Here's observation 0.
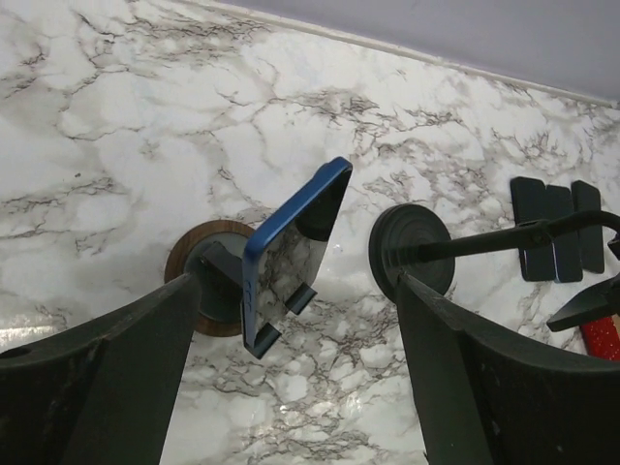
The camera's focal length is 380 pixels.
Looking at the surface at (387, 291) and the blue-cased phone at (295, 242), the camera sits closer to the blue-cased phone at (295, 242).
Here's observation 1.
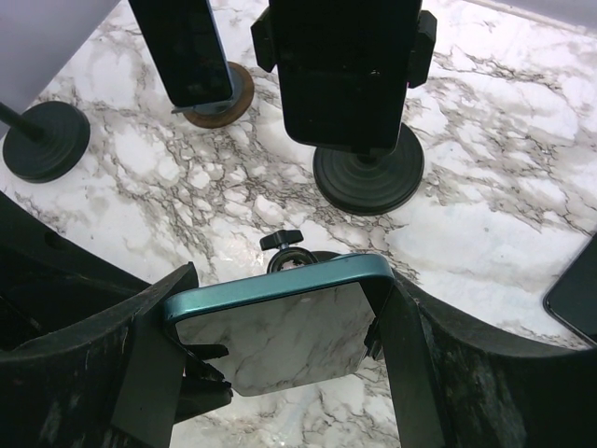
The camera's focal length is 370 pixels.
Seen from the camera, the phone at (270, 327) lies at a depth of 4.7 in.
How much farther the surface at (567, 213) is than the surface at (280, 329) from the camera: 8.3 in.
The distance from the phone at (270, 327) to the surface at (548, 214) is 12.9 in.
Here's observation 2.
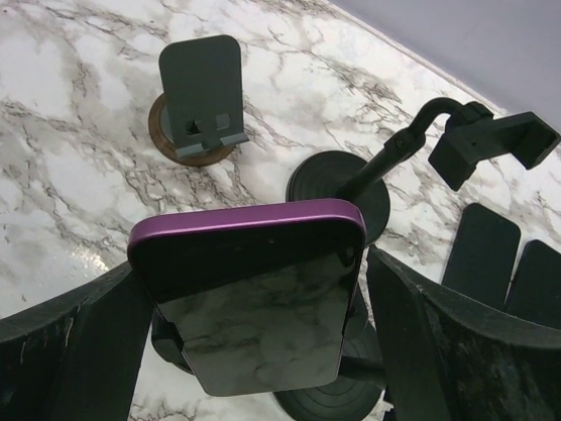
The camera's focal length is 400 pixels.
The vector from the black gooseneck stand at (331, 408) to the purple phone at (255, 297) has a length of 10.4 in.
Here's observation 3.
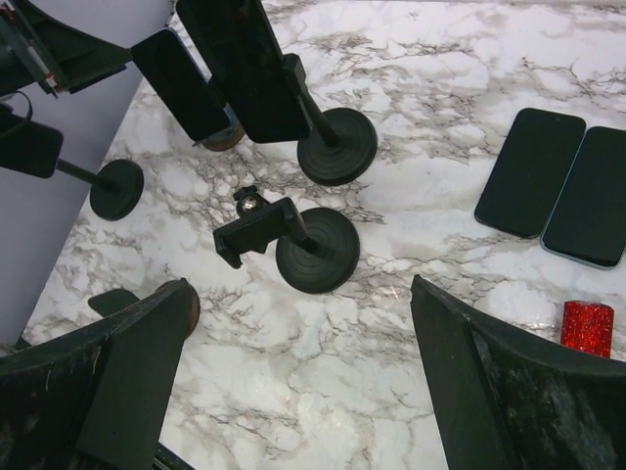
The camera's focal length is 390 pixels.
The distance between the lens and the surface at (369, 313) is 17.9 in.
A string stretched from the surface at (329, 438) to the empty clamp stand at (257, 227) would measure 10.7 in.
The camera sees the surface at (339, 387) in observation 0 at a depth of 13.6 in.
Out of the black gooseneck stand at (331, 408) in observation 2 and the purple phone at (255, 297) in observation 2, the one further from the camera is the black gooseneck stand.
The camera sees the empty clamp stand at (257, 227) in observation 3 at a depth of 12.4 in.
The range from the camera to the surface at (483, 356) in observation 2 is 2.6 in.
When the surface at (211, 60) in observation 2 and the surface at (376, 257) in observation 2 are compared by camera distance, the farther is the surface at (211, 60) in observation 2.
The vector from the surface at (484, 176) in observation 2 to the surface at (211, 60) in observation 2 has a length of 14.0 in.
